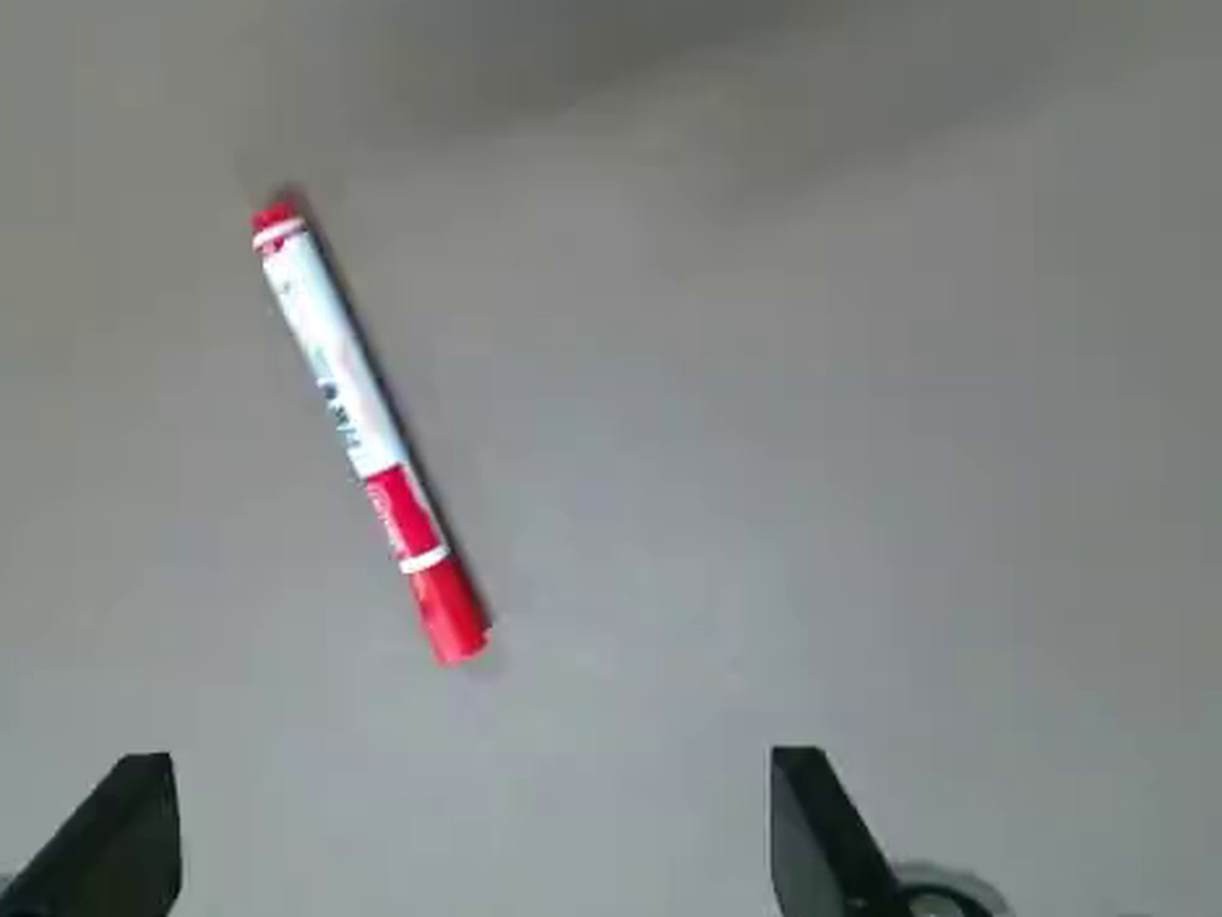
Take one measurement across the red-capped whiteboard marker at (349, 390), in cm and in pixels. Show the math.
Real size ~ 14.5 cm
Opposite edges: (267, 206), (468, 655)
Apparent size = sqrt((468 - 267)**2 + (655 - 206)**2) = 492 px
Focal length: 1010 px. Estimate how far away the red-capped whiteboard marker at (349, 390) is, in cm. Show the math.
Distance = focal length * real size / apparent size = 1010 * 14.5 / 492 = 29.8 cm
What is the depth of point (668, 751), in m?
0.313
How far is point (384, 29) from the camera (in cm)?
28.1
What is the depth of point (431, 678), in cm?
31.8
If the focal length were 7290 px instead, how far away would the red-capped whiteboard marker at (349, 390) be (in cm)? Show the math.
Distance = focal length * real size / apparent size = 7290 * 14.5 / 492 = 214.8 cm
